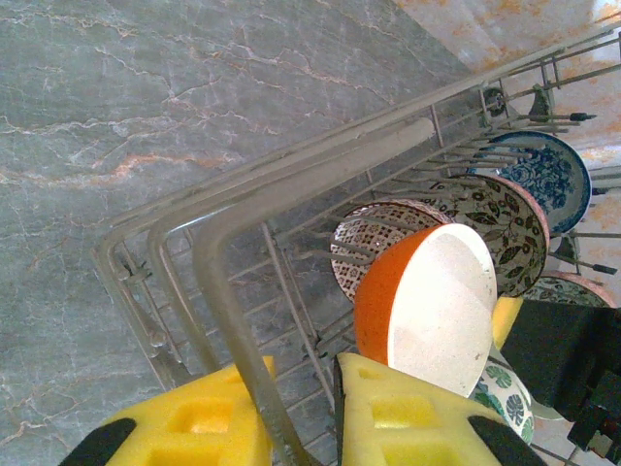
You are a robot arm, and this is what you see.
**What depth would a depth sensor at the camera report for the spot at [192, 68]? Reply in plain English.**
From the lens, the spot at [192, 68] is about 0.300 m away.

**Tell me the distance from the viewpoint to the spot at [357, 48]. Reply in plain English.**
The camera is separated from the spot at [357, 48] by 0.389 m.

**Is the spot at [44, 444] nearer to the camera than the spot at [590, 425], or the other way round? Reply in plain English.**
Comparing how far the spot at [590, 425] and the spot at [44, 444] are from the camera, the nearer is the spot at [590, 425].

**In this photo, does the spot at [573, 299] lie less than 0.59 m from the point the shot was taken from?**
Yes.

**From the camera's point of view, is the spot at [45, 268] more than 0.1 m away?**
Yes.

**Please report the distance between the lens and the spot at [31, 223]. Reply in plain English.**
The depth of the spot at [31, 223] is 0.246 m.

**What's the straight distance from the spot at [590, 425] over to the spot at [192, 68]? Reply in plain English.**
Measured in 3D, the distance from the spot at [590, 425] to the spot at [192, 68] is 0.337 m.

